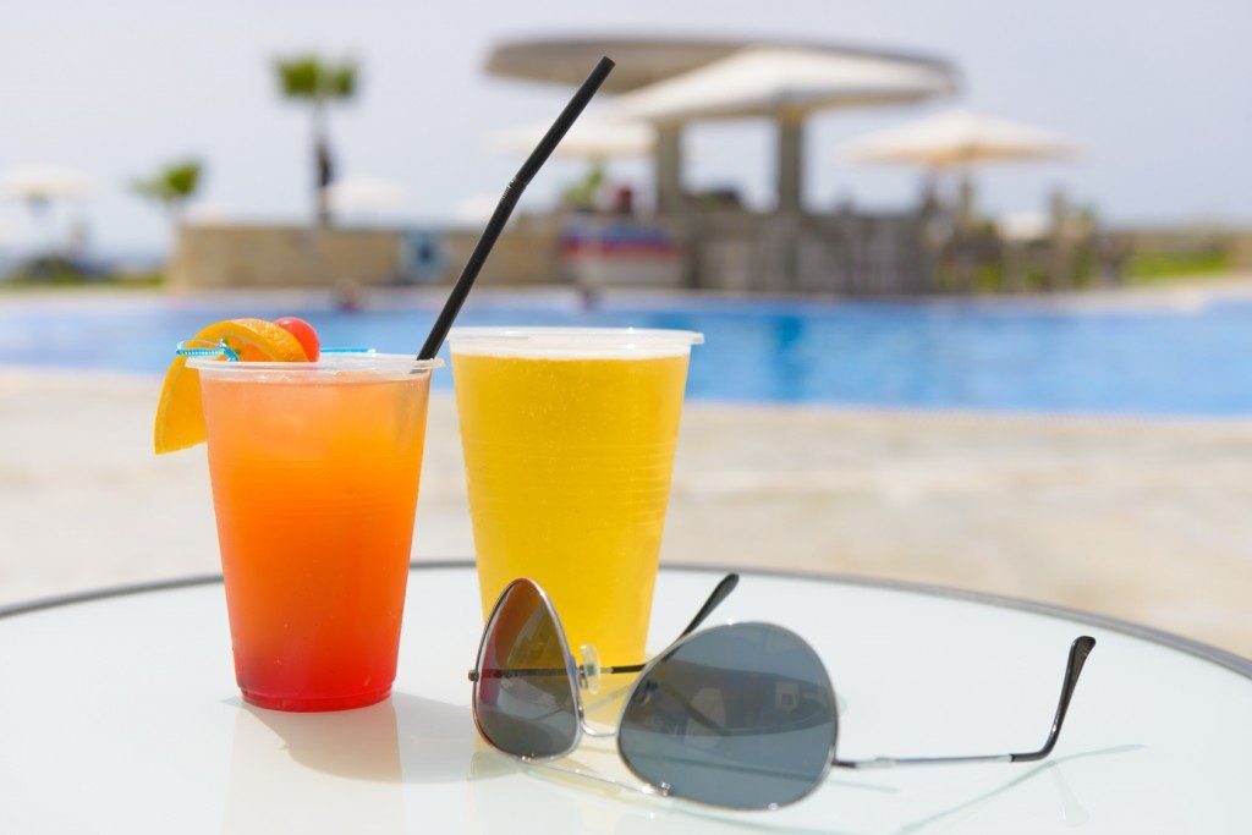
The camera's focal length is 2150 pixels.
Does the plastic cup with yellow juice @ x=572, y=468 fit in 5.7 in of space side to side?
yes
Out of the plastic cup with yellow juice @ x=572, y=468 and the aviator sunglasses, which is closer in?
the aviator sunglasses
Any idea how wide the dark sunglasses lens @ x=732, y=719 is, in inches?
around 2.4 in
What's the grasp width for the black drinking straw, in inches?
around 0.2 in
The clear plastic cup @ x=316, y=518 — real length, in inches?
around 4.4 in
